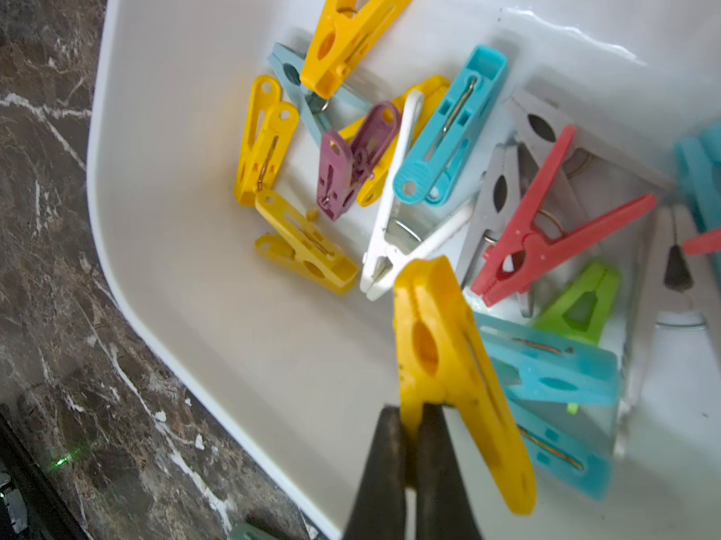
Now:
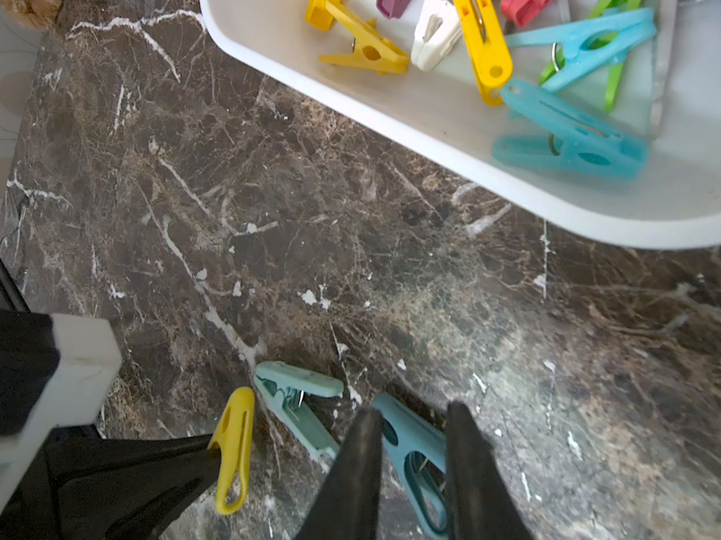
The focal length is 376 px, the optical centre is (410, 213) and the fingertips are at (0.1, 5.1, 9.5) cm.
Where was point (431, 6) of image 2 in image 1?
[379, 248]
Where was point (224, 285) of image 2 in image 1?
[185, 434]
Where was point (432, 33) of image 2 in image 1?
[381, 274]
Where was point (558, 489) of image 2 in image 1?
out of view
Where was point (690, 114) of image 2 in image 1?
[657, 423]
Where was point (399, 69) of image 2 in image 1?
[346, 292]
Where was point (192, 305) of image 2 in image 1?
[155, 443]
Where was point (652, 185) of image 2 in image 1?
[615, 497]
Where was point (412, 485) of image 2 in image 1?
out of view
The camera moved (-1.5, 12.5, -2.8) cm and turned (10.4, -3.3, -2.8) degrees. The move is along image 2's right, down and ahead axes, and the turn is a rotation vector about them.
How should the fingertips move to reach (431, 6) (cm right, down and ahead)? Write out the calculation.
Same point in image 1: (379, 248)
Lens distortion: small
Corrected for the turn = (379, 248) rotated by (-10.4, 3.3, 2.8) degrees = (397, 317)
Disparity in y = 317 − 6 = 311 px
Pixels from centre = 317 − 213 = 104 px
Depth = (focal length × move down − pixels from centre × move ahead) / disparity = (376 × 12.5 − 104 × (-2.8)) / 311 = (4700 − (-291.2)) / 311 = 4991.2 / 311 = 16.0 cm
Right of the camera ≈ 0.9 cm
Down from the camera ≈ -8.2 cm
Offset = (right, down, depth) − fingertips = (0.9, -8.2, 16.0) − (0.1, 5.1, 9.5) = (0.8, -13.3, 6.5) cm
Would the fingertips close on that exact spot? no
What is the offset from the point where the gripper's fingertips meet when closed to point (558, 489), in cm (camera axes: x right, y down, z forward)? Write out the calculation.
Same point in image 1: out of view, so can't triangulate
Estimated depth ≈ 14.9 cm
Right of the camera ≈ 5.9 cm
Down from the camera ≈ 10.3 cm
Offset = (right, down, depth) − fingertips = (5.9, 10.3, 14.9) − (0.1, 5.1, 9.5) = (5.8, 5.2, 5.4) cm
Would the fingertips close on that exact spot? no
